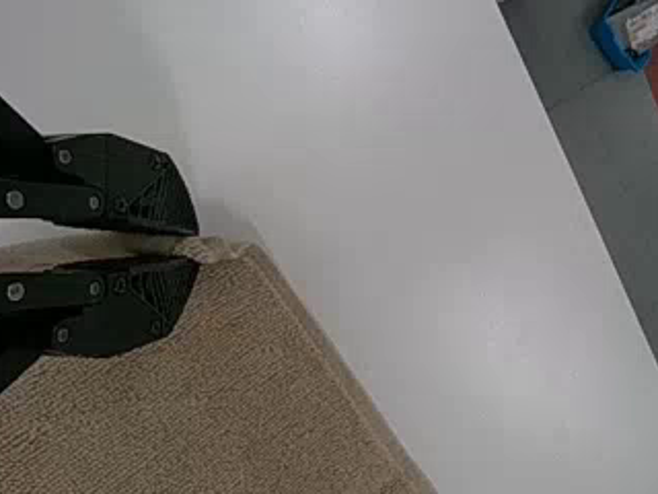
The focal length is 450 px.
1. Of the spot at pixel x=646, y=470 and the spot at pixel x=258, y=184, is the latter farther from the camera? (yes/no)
No
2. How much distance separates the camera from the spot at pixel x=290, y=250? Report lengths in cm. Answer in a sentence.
I'd say 22.6 centimeters.
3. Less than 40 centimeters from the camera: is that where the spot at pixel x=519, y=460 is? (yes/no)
Yes
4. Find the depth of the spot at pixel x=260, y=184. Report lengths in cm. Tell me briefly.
22.3 centimeters or so.
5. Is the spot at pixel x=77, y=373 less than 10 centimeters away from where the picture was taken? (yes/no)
No
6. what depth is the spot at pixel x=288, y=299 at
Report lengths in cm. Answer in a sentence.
It's 22.1 centimeters away.
